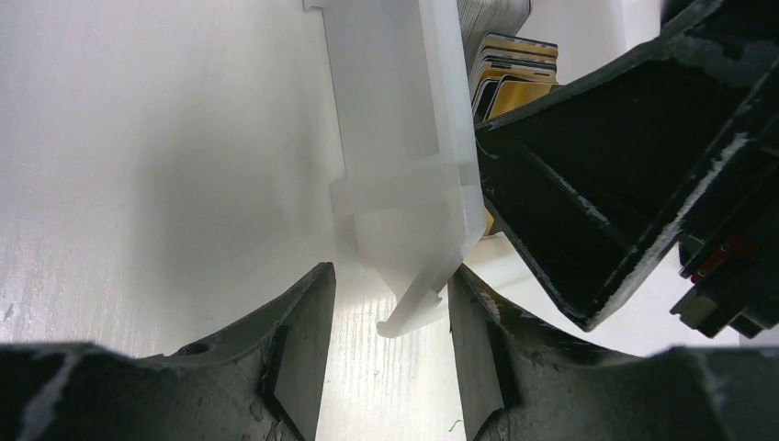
The white plastic tray at pixel 410,190 closer than 5 cm to the fingertips? Yes or no?
Yes.
